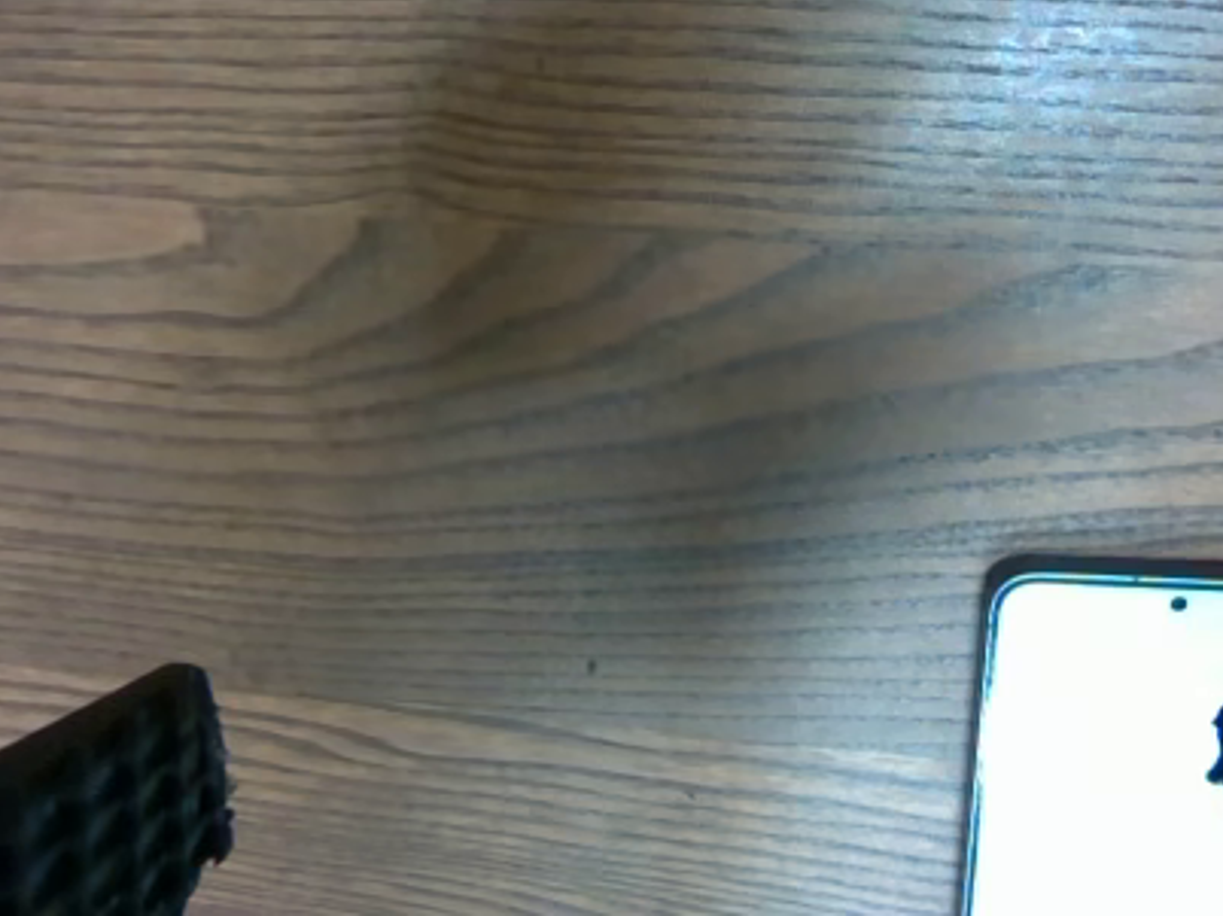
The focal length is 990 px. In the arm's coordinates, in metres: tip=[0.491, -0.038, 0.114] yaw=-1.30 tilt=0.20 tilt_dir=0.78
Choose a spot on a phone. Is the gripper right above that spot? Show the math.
Phone: pixel (1121, 640)
Where the gripper would land: (755, 377)
Offset right in the picture ~ 0.082 m
Offset up in the picture ~ -0.054 m
Picture right, in the arm's axes = (cos(yaw), sin(yaw)) = (cos(-1.30), sin(-1.30)) = (0.267, -0.964)
Picture up, in the arm's axes = (-sin(yaw), cos(yaw)) = (0.964, 0.267)
Move = offset right * picture right + offset up * picture up = 0.082 * (0.267, -0.964) + (-0.054) * (0.964, 0.267) = (-0.030, -0.093) m
Goal = tip + move = (0.491, -0.038) + (-0.030, -0.093) = (0.461, -0.131) m
Length of the move = sqrt((-0.030)**2 + (-0.093)**2) = 0.098 m
Lined up (within 0.02 m)? 0.098 >= 0.02, so no
